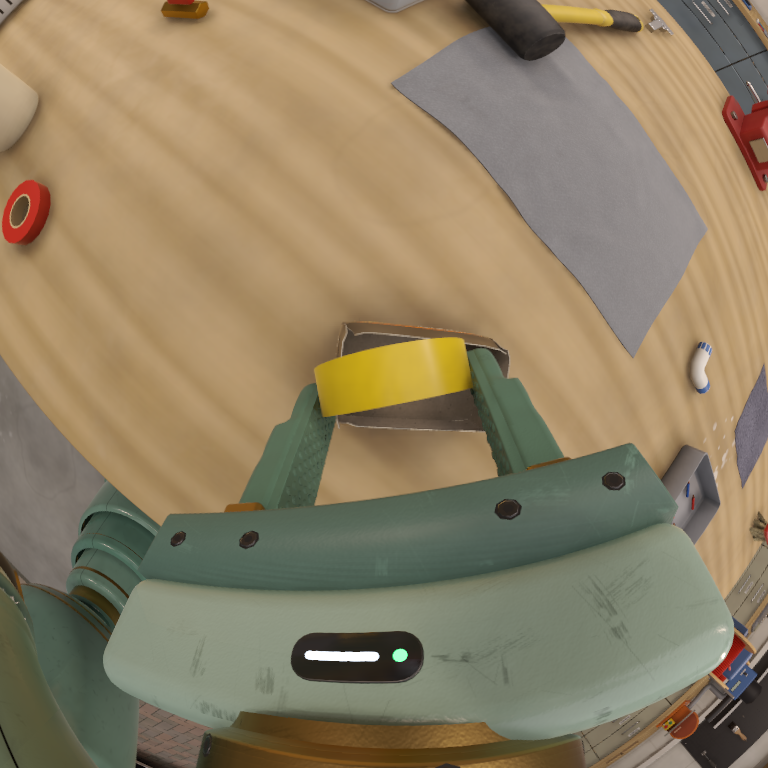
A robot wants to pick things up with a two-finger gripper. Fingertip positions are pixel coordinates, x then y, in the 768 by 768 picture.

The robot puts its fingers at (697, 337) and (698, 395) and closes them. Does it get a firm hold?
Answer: Yes

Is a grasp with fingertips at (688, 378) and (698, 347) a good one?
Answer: No

